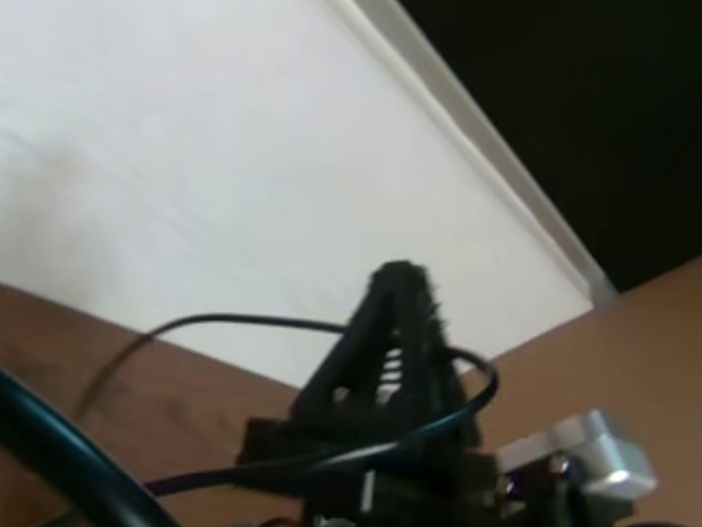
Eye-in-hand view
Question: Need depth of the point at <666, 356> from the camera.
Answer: The point at <666, 356> sits about 35.4 inches away.

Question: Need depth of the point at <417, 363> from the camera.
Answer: The point at <417, 363> sits about 10.6 inches away.

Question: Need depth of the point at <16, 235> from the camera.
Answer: The point at <16, 235> sits about 20.8 inches away.

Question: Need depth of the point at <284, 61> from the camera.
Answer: The point at <284, 61> sits about 18.7 inches away.

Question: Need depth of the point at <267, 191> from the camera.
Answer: The point at <267, 191> sits about 22.7 inches away.

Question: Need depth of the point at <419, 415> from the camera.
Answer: The point at <419, 415> sits about 10.0 inches away.

